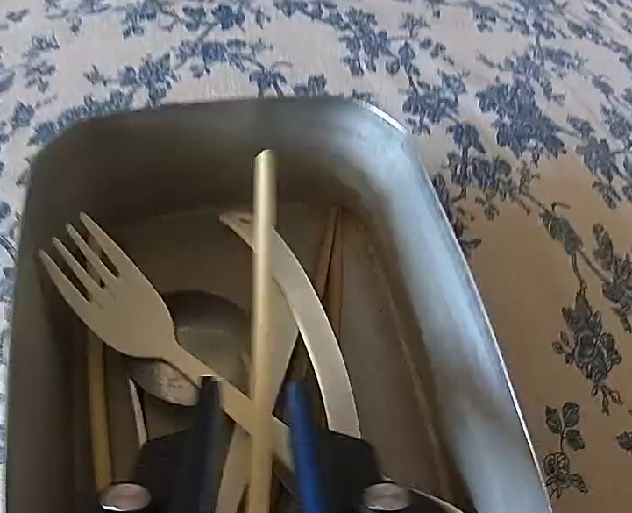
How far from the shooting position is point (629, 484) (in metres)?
0.165

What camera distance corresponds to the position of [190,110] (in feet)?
0.570

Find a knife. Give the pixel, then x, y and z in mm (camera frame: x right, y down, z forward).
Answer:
[320, 313], at (1, 18, 166)

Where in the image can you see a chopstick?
[263, 366]

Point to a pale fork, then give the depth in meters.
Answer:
(118,295), 0.159 meters

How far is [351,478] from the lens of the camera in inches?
3.35

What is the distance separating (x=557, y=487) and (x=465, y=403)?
0.187 ft

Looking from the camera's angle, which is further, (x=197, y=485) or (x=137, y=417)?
(x=137, y=417)

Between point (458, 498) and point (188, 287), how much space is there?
118 millimetres

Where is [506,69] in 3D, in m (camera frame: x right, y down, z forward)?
(0.122, -0.116, 0.312)

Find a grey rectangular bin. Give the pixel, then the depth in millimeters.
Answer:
[469,295], 142 millimeters

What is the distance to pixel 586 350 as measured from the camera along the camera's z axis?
0.198 m

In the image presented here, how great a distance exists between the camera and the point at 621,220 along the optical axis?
246 millimetres

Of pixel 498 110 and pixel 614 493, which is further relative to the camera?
pixel 498 110

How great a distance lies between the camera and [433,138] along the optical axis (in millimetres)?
258

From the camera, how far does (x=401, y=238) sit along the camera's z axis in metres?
0.189

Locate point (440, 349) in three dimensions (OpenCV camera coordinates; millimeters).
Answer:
(40, 29, 168)

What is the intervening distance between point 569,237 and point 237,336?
6.23 inches

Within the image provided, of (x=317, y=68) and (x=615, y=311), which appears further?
(x=317, y=68)

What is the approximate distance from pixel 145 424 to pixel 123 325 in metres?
0.032

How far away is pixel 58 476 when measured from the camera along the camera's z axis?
0.125m
